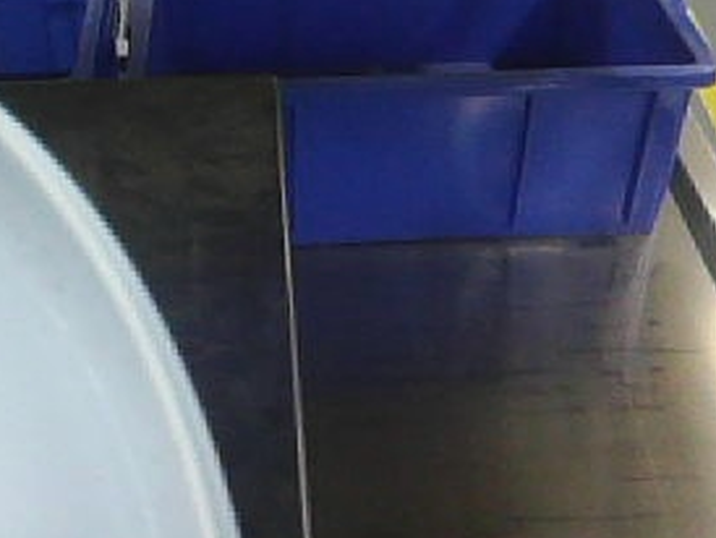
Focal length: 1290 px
est. distance point (32, 343) to the blue crate at (497, 126) - 103.9 centimeters.
est. distance point (670, 364) to point (309, 134) - 36.2 centimeters.
est. distance point (604, 244) to point (199, 474) - 115.2 centimeters.
est. distance point (458, 325) to point (382, 173) - 15.7 centimeters.
point (199, 474) vs the blue crate at (497, 126) farther - The blue crate at (497, 126).
estimated depth of point (670, 364) - 110.1 centimeters.
